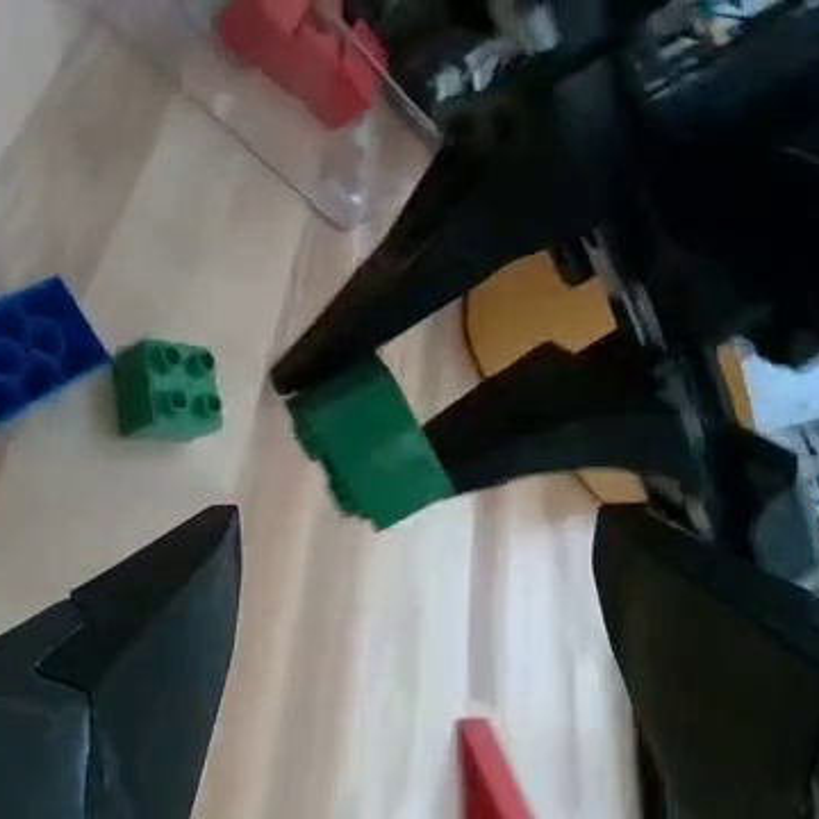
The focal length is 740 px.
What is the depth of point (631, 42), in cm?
13.8
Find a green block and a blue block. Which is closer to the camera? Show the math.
Green block: at (167, 390), depth ≈ 25.6 cm
Blue block: at (17, 349), depth ≈ 21.4 cm
Comparison: 21.4 < 25.6
Closer to the camera: blue block
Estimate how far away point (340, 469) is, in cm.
14.8
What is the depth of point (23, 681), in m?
0.06
